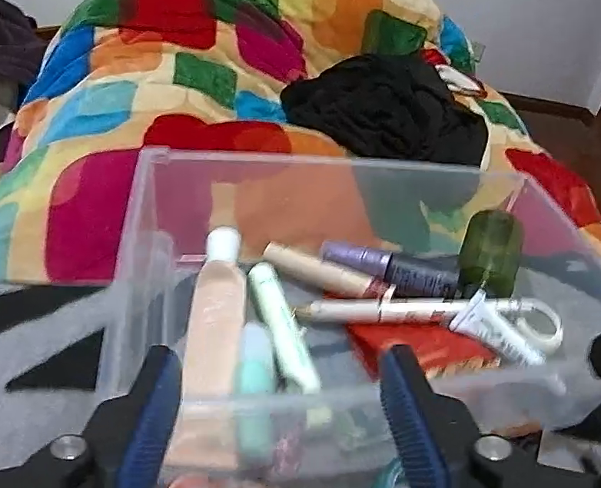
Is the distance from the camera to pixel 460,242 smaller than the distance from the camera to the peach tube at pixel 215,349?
nope
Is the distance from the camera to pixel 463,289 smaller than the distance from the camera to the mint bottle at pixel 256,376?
nope
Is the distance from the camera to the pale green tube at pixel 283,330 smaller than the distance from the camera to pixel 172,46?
yep
